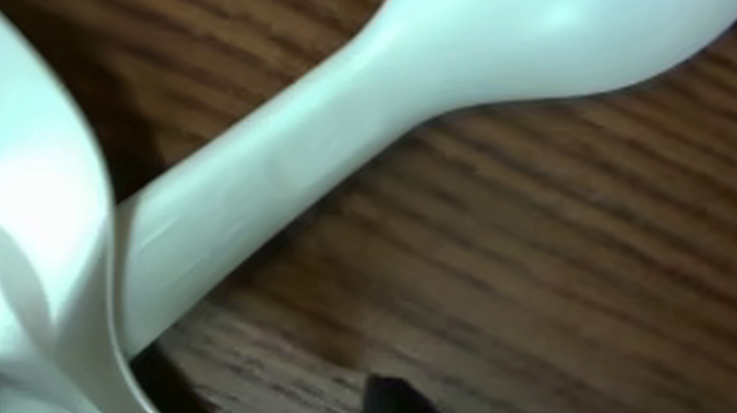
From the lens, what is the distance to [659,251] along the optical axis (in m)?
0.117

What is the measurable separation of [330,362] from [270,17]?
0.043 metres

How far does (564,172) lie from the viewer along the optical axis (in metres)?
0.111

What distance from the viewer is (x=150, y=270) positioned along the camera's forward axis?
9.7 cm

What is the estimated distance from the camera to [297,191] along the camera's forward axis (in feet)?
0.325

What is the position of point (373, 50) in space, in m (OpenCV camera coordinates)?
(0.000, -0.017, 0.096)

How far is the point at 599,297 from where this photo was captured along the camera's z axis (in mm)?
117

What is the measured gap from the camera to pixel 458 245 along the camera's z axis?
0.110 meters

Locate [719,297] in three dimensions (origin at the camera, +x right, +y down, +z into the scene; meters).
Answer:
(0.041, 0.010, 0.120)

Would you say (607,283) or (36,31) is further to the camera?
(607,283)

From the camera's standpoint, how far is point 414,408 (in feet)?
0.289

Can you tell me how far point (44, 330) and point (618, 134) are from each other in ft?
0.228

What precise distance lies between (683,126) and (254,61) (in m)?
0.051

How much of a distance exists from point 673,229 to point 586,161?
1.4cm

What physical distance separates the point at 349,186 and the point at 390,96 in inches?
0.51

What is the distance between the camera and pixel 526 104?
107 mm

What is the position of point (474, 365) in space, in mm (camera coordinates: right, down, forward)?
(12, 19, 116)

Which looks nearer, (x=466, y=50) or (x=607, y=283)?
(x=466, y=50)

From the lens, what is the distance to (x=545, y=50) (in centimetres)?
9.7

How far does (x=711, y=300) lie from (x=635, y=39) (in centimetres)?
3.8
